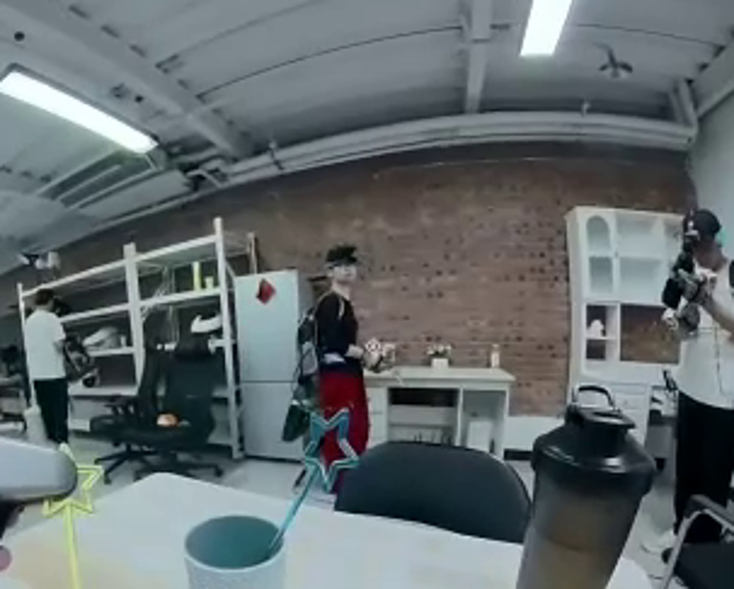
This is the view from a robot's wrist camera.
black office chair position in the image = (432,488)
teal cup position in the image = (231,553)
